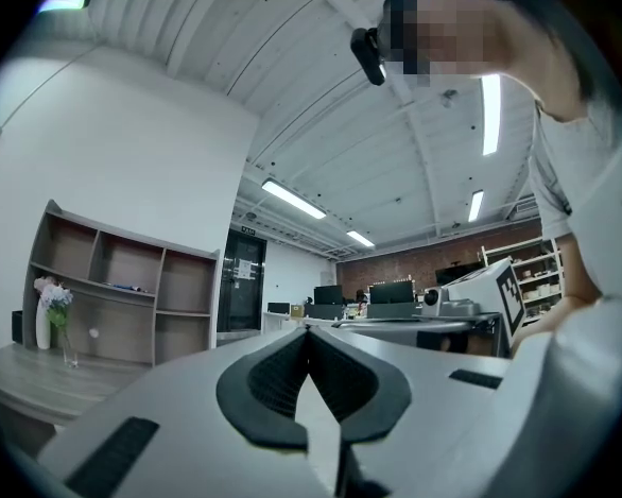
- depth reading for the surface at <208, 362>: 57 millimetres
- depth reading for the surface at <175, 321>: 581 millimetres
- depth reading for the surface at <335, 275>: 5156 millimetres
